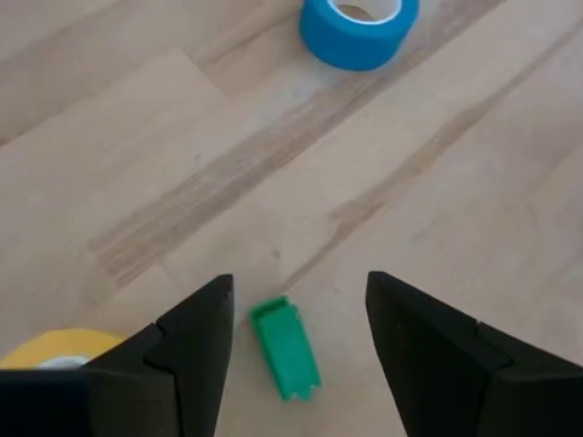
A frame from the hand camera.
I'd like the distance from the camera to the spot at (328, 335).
It's 0.175 m away.
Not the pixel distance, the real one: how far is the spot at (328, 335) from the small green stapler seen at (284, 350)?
0.030 m or so.
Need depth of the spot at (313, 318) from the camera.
0.177 m from the camera.
